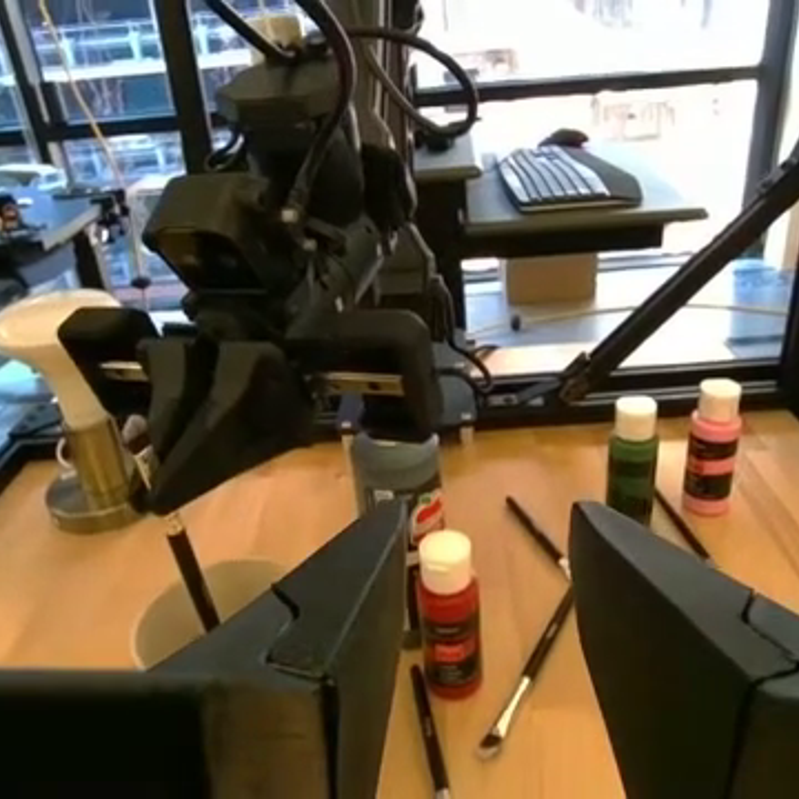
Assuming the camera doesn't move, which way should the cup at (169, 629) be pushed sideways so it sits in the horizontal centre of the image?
right

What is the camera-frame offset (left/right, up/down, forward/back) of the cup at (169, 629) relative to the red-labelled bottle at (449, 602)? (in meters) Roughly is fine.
0.13 left, 0.00 down, 0.03 back

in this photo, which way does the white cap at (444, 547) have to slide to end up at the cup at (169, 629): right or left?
left

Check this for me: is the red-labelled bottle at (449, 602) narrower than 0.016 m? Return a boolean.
False

